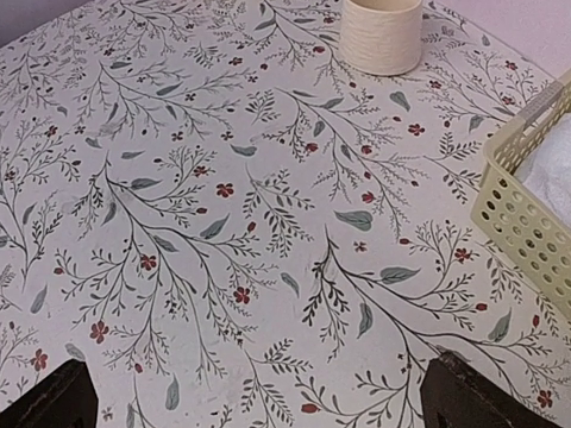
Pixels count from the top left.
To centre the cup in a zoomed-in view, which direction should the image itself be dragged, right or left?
Left.

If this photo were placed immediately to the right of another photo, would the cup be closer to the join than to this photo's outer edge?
No.

